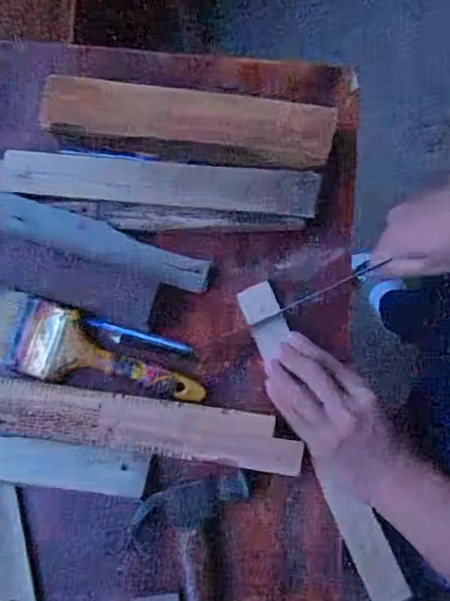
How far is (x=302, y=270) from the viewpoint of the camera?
490mm

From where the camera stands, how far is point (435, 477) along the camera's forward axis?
0.391 metres

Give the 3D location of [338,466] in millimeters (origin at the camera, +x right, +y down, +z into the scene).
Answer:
(94, 137, 432)

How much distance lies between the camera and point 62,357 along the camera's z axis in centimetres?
46.6

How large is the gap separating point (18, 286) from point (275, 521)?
0.312m

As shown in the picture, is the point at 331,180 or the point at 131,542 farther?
the point at 331,180

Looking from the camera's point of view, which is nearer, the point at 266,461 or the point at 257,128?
the point at 266,461

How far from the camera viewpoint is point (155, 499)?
44.0 centimetres

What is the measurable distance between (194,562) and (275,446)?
0.120 m

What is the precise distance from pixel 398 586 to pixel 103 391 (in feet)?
0.961

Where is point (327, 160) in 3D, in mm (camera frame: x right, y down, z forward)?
(96, -131, 492)

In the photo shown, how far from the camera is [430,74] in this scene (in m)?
0.430

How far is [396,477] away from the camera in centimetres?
40.8

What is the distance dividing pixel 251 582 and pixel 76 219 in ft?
1.166

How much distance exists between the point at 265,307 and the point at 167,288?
0.094 meters

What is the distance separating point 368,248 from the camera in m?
0.482

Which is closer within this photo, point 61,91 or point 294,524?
point 294,524

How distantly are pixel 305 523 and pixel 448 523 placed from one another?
0.121 metres

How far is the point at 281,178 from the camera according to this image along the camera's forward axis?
497 millimetres

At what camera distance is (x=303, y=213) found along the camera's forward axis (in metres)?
0.494

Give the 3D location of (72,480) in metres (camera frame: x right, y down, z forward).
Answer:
(-0.130, 0.153, 0.439)
